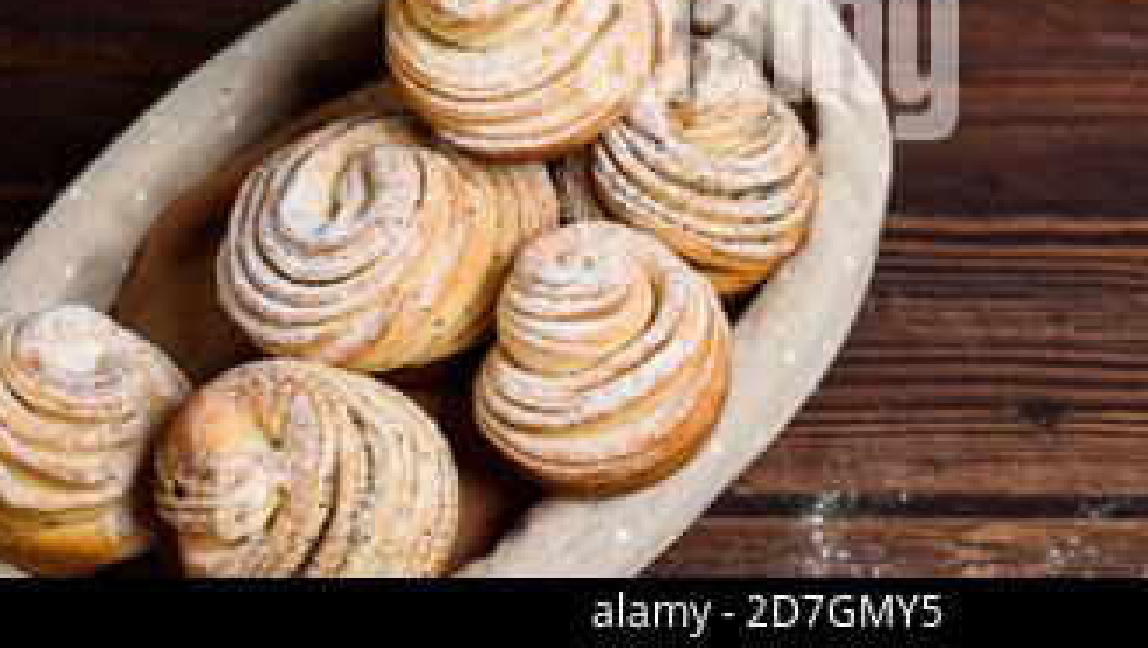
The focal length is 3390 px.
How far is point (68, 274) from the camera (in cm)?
95.6
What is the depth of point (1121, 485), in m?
1.040
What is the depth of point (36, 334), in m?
0.893
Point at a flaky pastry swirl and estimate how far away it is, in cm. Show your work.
Pixel: (376, 243)
Opposite edges: (218, 281), (554, 204)
Size in the image = sqrt((554 - 218)^2 + (281 - 204)^2) = 345 px
True size ≈ 9.3 cm
Distance from the camera = focal length * true size / size in the image = 3390 * 9.3 / 345 = 91.4 cm
